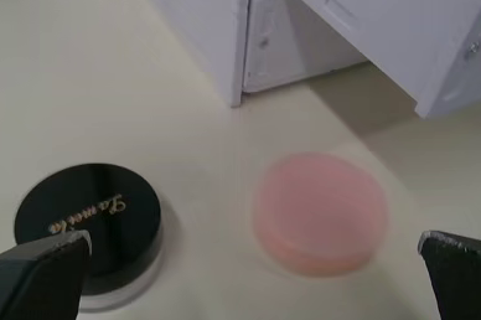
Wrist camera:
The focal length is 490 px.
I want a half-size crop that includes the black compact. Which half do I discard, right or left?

Right.

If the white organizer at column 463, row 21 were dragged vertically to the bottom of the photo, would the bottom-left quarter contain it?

No.

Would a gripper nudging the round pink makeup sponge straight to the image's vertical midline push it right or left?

Left.

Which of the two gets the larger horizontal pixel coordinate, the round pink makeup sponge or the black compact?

The round pink makeup sponge.

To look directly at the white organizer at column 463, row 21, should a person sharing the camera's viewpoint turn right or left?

Right.

